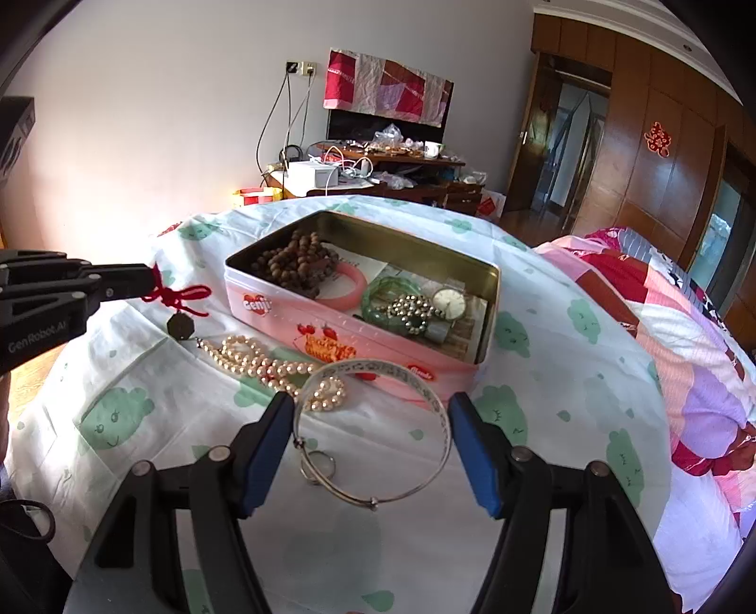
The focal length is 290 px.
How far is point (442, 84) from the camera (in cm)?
137.5
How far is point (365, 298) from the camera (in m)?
0.234
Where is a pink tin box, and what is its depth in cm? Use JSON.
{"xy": [324, 333], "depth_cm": 17.8}
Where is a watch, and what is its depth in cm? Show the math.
Pixel: (450, 301)
Edges: (439, 289), (462, 316)
Span in the image = √((462 - 439)² + (316 - 289)²) = 35 px
Real span ≈ 3.0 cm
Depth = focal length × real span / span in the image = 290 × 3.0 / 35 = 24.9 cm
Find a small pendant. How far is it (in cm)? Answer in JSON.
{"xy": [179, 325], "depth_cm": 18.1}
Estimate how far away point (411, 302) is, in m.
0.216
